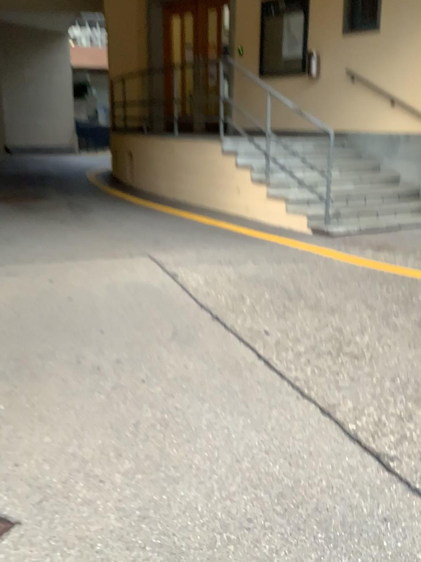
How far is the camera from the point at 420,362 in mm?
3405

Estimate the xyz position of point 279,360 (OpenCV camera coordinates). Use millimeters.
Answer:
(380, 436, 3425)

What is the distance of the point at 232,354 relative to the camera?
349 centimetres

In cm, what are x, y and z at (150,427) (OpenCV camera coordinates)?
(-26, 64, 273)

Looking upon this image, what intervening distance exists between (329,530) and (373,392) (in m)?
1.09

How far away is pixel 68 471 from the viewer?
2413mm

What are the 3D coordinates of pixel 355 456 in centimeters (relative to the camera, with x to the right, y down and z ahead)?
(59, 72, 252)

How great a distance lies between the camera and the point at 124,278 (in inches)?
185

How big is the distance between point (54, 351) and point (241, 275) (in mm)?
1769

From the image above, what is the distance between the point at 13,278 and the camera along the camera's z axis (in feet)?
15.3

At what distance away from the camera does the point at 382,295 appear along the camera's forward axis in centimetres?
456

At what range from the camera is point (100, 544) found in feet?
6.64

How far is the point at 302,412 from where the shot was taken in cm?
286

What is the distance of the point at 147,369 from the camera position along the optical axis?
330 centimetres

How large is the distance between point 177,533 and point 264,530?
295 mm
